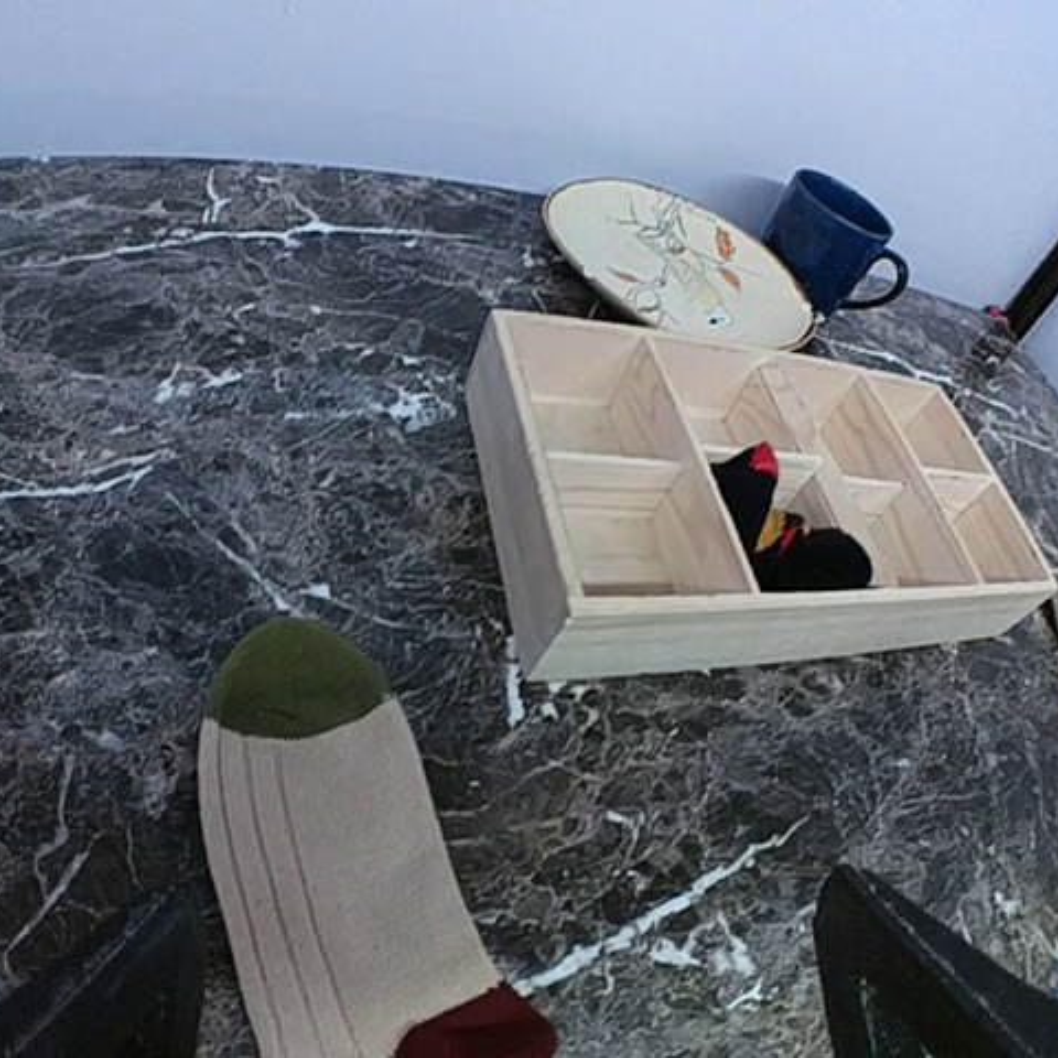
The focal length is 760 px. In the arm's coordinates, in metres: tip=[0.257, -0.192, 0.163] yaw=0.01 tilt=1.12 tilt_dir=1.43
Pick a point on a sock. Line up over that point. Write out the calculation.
Sock: pixel (360, 953)
Going straight down, the gripper lands at: (370, 994)
Error right in the picture ≈ -0.004 m
Error up in the picture ≈ 0.013 m
Picture right, in the arm's axes = (cos(yaw), sin(yaw)) = (cos(0.01), sin(0.01)) = (1.000, 0.010)
Picture up, in the arm's axes = (-sin(yaw), cos(yaw)) = (-0.010, 1.000)
Move = error right × picture right + error up × picture up = -0.004 × (1.000, 0.010) + 0.013 × (-0.010, 1.000) = (-0.004, 0.013) m
New position = tip + move = (0.257, -0.192) + (-0.004, 0.013) = (0.253, -0.179) m
Length of the move = √((-0.004)² + 0.013²) = 0.014 m
Already lined up (within 0.02 m)? 0.014 < 0.02, so yes
